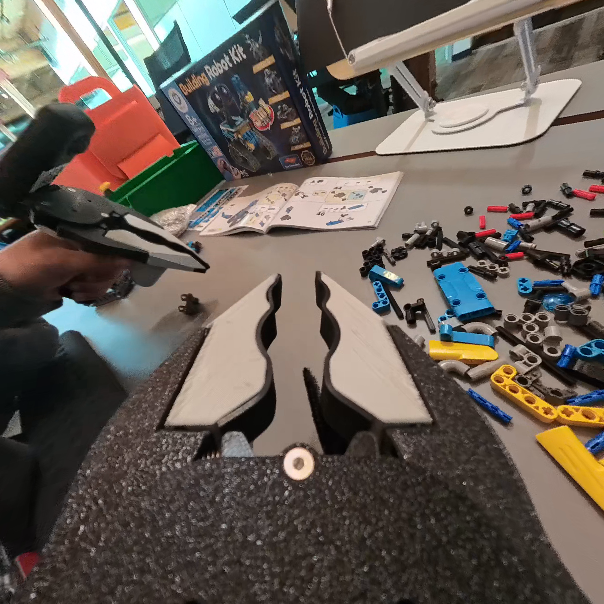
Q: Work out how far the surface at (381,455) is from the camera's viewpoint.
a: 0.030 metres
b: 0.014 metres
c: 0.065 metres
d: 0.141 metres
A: c
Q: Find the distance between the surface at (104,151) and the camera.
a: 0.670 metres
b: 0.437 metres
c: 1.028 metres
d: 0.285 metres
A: a
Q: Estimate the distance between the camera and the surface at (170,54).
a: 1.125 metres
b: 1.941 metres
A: a
